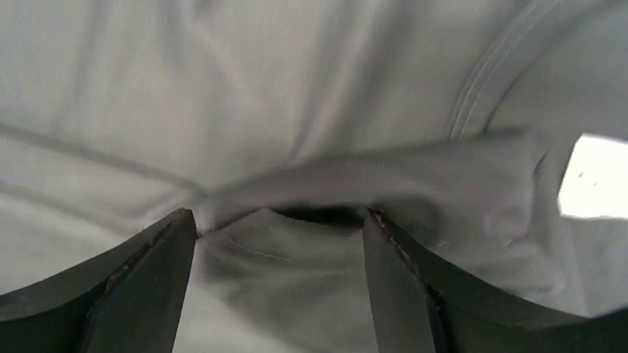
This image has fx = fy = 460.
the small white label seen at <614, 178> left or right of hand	Right
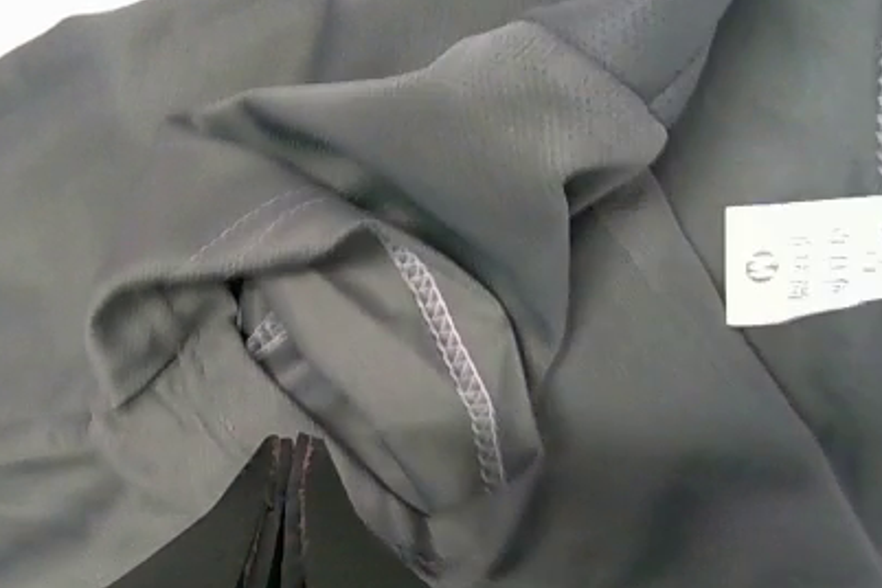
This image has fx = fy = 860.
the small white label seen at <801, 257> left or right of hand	Right
